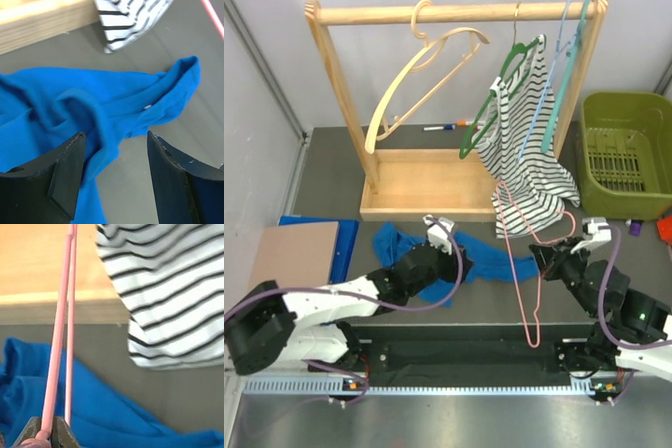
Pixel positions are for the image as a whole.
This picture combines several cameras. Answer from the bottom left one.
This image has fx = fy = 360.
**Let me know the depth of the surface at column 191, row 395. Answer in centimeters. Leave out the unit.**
35.6

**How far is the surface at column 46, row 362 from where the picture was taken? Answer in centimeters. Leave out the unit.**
41.7

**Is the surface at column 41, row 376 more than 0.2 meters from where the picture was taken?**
Yes.

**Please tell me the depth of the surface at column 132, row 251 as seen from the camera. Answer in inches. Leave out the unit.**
13.4

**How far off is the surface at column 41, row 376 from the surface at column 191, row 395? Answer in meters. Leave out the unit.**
0.169

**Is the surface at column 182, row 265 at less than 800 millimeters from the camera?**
Yes.

